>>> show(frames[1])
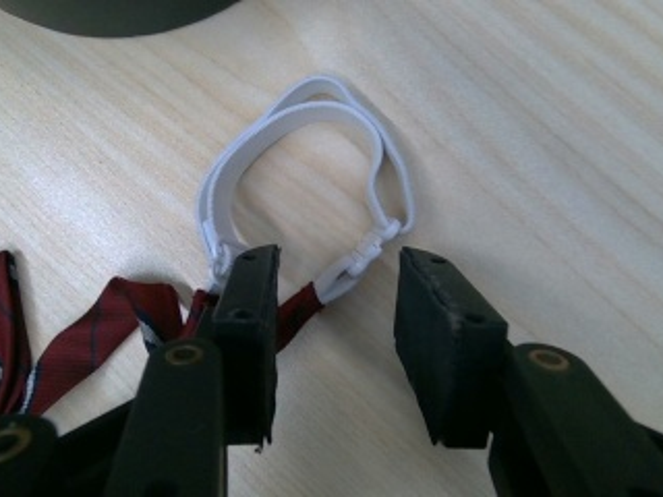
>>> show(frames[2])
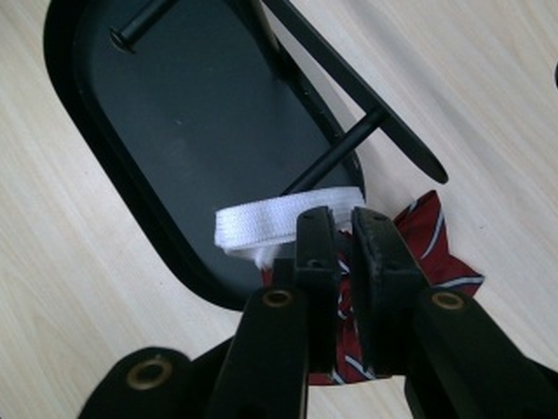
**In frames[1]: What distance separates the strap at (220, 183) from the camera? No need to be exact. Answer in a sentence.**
I'd estimate 120 mm.

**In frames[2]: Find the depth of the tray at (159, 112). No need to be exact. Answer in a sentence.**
Its depth is about 302 mm.

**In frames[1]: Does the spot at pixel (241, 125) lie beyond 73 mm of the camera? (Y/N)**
Y.

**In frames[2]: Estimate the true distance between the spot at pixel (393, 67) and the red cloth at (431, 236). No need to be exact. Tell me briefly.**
130 mm

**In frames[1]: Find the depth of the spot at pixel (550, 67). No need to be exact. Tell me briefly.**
Around 122 mm.

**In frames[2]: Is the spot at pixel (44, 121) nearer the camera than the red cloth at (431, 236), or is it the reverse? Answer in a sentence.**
It looks like the red cloth at (431, 236) is nearer.

